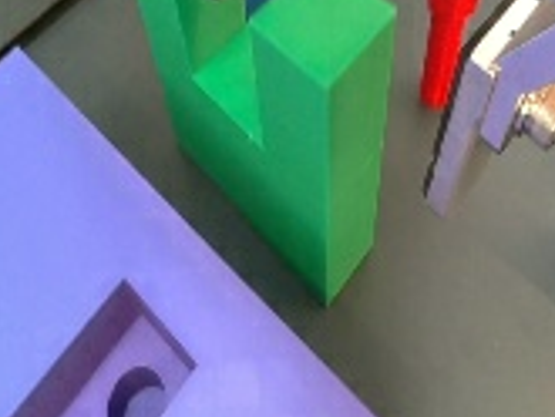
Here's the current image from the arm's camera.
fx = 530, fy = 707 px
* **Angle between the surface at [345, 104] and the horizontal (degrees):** 90
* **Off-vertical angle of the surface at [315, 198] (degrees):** 0
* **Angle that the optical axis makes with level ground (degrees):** 58
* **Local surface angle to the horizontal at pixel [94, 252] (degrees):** 1
